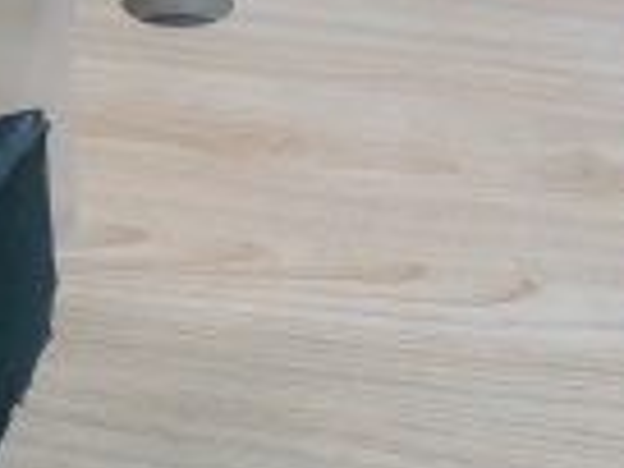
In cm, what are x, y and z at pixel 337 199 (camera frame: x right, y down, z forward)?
(0.8, -1.2, 32.7)

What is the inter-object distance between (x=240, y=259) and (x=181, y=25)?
173 mm

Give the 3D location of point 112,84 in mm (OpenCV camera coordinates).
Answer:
(-77, -57, 376)

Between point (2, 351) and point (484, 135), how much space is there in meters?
0.297

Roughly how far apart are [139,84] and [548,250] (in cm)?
16.4

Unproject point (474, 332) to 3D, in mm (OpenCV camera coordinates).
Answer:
(45, 27, 283)

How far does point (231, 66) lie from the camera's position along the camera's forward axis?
39.3 centimetres

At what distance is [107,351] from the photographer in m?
0.266

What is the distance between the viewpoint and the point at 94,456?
0.238 metres

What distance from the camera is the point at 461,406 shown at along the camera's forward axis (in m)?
0.261

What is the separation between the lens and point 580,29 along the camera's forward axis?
445 millimetres

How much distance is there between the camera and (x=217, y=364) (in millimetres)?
265

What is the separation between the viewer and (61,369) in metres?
0.258

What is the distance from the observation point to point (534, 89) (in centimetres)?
39.8

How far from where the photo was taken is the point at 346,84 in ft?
1.276
